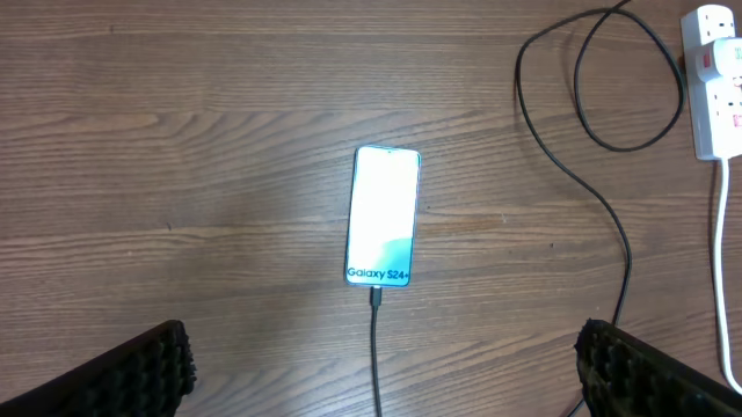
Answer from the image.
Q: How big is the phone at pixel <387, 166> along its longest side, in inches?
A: 6.2
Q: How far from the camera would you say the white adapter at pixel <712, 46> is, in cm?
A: 47.8
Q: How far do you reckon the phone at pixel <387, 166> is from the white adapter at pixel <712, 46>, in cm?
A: 44.9
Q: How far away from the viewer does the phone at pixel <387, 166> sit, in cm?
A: 43.6
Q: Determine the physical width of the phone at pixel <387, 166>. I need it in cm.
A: 7.5
